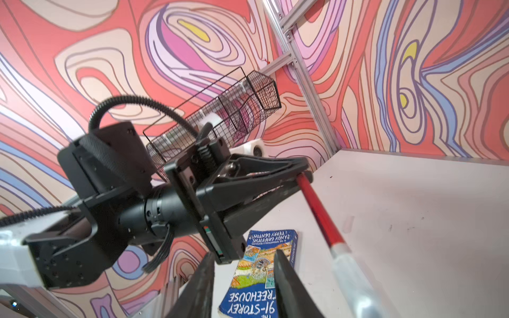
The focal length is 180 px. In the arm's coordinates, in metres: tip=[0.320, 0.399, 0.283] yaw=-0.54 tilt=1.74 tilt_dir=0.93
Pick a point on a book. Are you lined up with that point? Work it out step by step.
Book: at (250, 299)
Spot straight below the gripper: below the picture
Gap right in the picture: about -0.124 m
Gap up in the picture: about 0.191 m
Picture right, in the arm's axes = (cos(yaw), sin(yaw)) = (cos(-0.54), sin(-0.54)) = (0.858, -0.514)
Picture up, in the arm's axes = (-sin(yaw), cos(yaw)) = (0.514, 0.858)
Move = gap right * picture right + gap up * picture up = -0.124 * (0.858, -0.514) + 0.191 * (0.514, 0.858) = (-0.008, 0.228) m
New position = tip + move = (0.320, 0.399) + (-0.008, 0.228) = (0.312, 0.627) m
Length of the move = sqrt((-0.008)^2 + 0.228^2) = 0.228 m
Lined up (within 0.02 m)? 0.228 >= 0.02, so no
